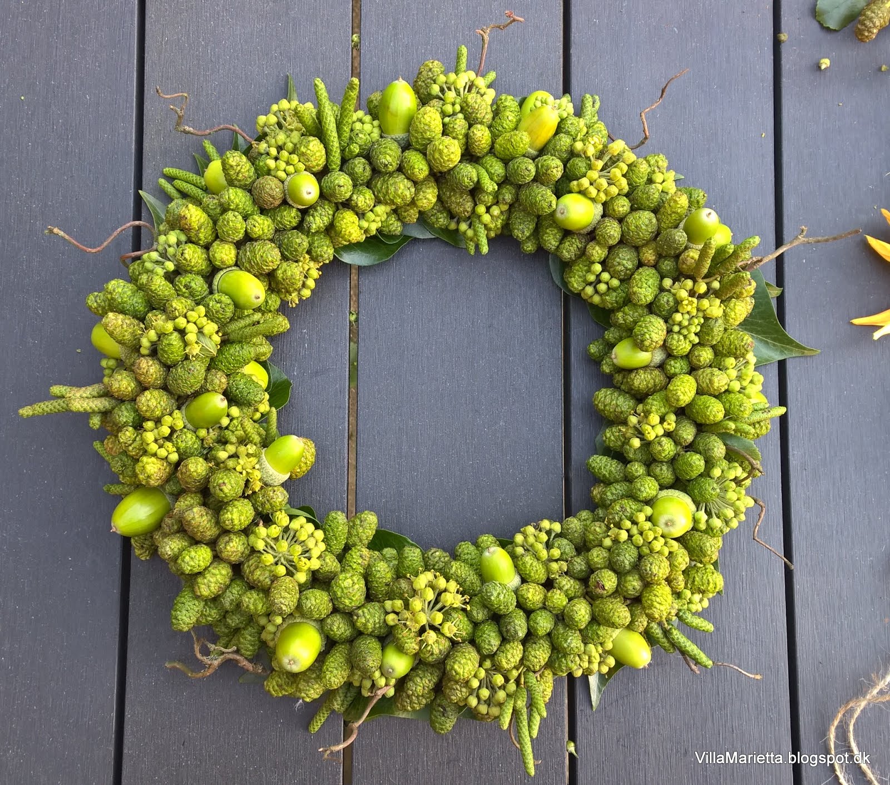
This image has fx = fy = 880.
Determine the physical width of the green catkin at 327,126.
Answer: Roughly 0.6 centimetres.
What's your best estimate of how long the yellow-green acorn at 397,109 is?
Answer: close to 2.7 centimetres
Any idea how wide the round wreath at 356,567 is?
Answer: My estimate is 30.0 centimetres.
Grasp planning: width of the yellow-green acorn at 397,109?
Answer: I'd estimate 1.8 centimetres.
